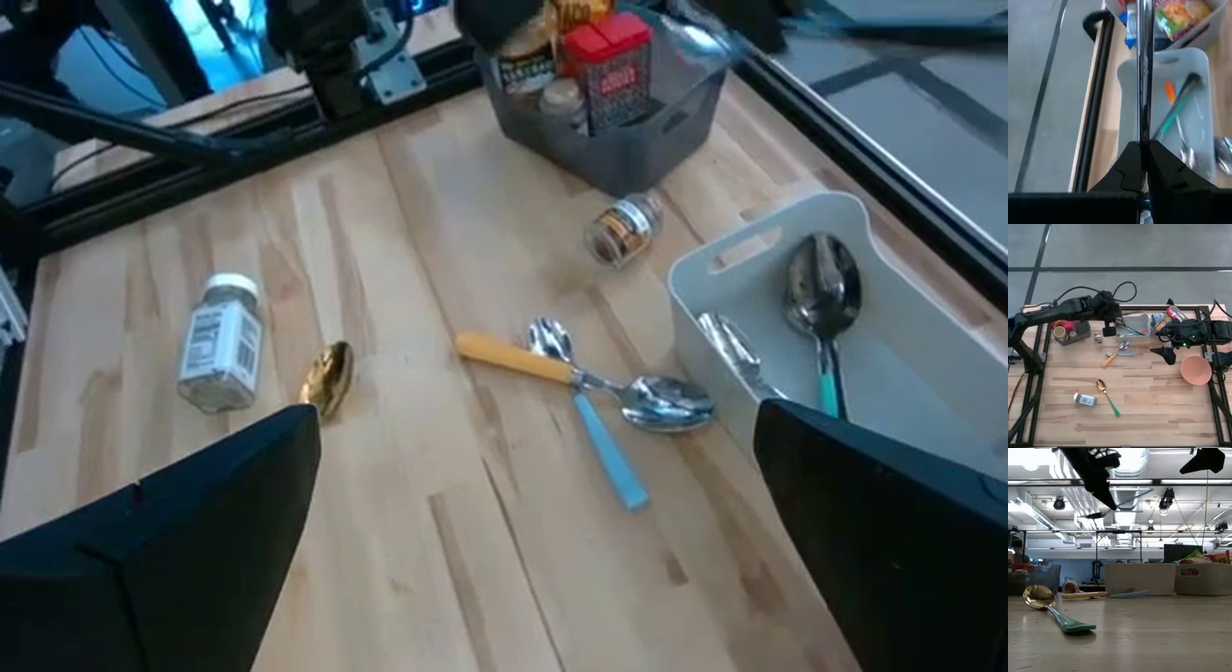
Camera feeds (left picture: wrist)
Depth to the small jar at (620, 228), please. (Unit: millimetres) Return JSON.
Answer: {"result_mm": 456}
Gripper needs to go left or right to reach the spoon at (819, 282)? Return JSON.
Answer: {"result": "right"}
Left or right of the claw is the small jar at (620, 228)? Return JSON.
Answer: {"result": "right"}
